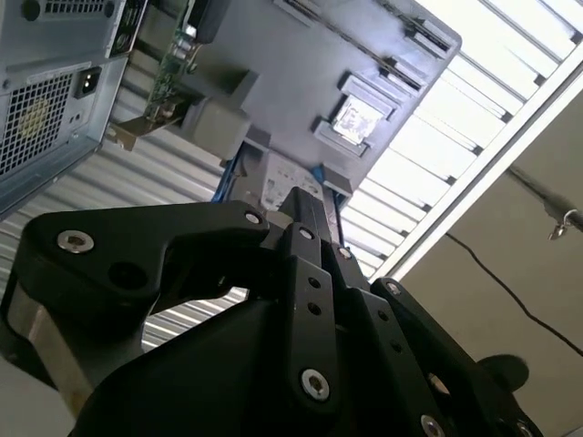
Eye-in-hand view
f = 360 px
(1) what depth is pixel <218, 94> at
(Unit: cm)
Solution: 33.4 cm
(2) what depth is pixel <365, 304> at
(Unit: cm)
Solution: 9.3 cm
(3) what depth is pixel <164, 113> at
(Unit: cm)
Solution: 28.5 cm
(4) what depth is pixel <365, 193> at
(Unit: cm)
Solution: 39.5 cm
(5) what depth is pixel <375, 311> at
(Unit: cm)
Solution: 9.2 cm
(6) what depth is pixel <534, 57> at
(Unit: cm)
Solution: 32.2 cm
